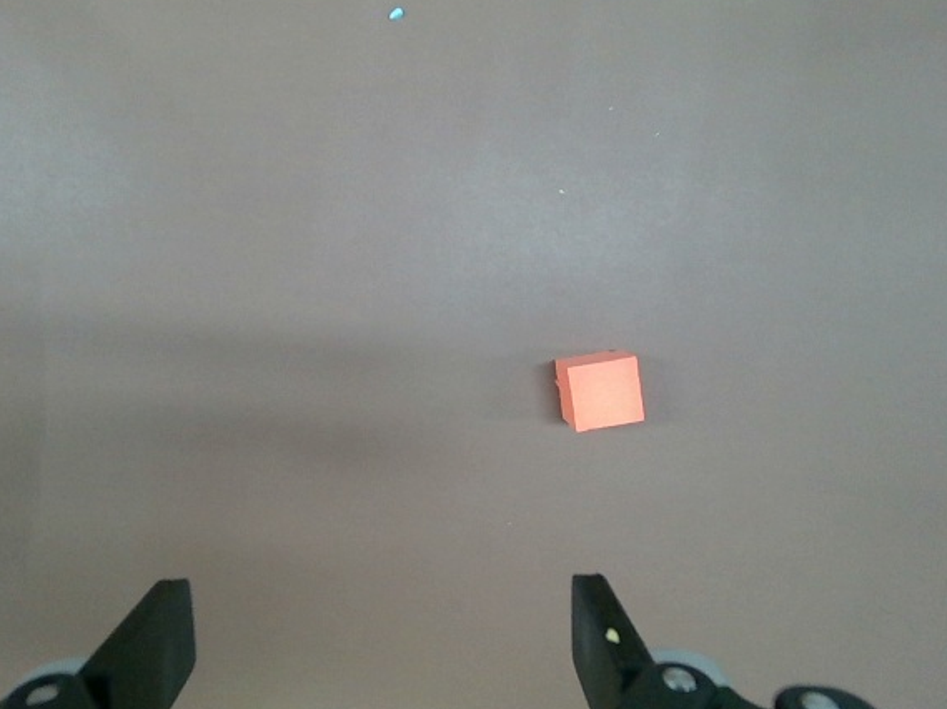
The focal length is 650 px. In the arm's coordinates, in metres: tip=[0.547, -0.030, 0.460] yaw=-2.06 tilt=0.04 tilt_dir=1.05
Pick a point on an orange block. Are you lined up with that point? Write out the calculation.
Orange block: pixel (598, 385)
Where the gripper would land: (431, 357)
Gap right in the image ≈ 0.148 m
Gap up in the image ≈ -0.019 m
Image right, in the arm's axes = (cos(yaw), sin(yaw)) = (cos(-2.06), sin(-2.06)) = (-0.470, -0.883)
Image up, in the arm's axes = (-sin(yaw), cos(yaw)) = (0.883, -0.470)
Move = gap right × image right + gap up × image up = 0.148 × (-0.470, -0.883) + (-0.019) × (0.883, -0.470) = (-0.086, -0.122) m
New position = tip + move = (0.547, -0.030) + (-0.086, -0.122) = (0.461, -0.152) m
Length of the move = √((-0.086)² + (-0.122)²) = 0.149 m
Lined up (within 0.02 m)? 0.149 ≥ 0.02, so no
